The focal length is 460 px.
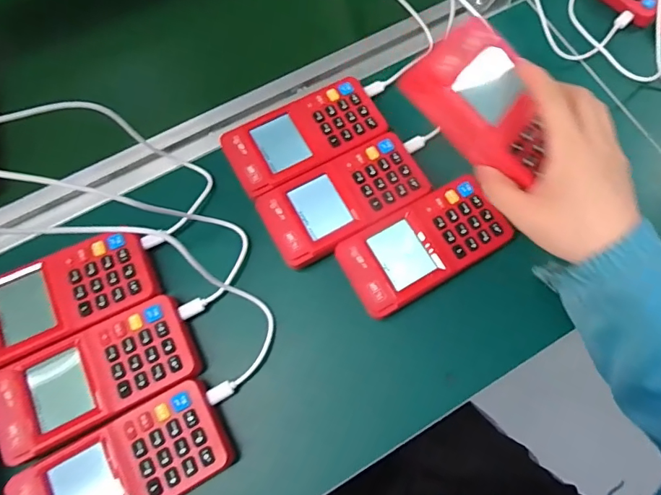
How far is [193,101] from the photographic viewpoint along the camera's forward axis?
2.183 ft

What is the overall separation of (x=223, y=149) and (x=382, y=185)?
14.2 cm

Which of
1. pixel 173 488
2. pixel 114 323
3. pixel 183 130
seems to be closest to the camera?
pixel 173 488

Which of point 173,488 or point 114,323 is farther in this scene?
point 114,323

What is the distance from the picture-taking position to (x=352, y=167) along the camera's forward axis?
0.394 meters

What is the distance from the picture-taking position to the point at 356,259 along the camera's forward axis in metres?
0.365

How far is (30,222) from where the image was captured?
1.415 ft

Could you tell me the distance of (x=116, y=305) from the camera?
1.264ft

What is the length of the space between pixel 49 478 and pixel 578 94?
0.447 metres

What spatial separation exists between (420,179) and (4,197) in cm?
36.2

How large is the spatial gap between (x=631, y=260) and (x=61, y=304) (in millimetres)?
408

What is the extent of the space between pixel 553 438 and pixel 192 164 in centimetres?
71.2

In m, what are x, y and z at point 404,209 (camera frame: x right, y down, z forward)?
(0.063, -0.032, 0.379)

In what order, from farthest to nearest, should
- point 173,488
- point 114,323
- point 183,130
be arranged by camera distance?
point 183,130 → point 114,323 → point 173,488

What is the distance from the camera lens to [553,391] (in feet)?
2.524

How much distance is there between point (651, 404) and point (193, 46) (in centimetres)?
63.1

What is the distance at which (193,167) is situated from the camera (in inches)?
16.95

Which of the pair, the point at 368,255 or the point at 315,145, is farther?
the point at 315,145

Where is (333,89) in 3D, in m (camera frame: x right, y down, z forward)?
(0.004, -0.147, 0.425)

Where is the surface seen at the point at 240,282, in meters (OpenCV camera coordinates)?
(-0.070, 0.028, 0.393)

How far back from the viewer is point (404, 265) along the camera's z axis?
36.4cm

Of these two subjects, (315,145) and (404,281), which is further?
(315,145)

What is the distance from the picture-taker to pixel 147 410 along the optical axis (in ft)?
1.178
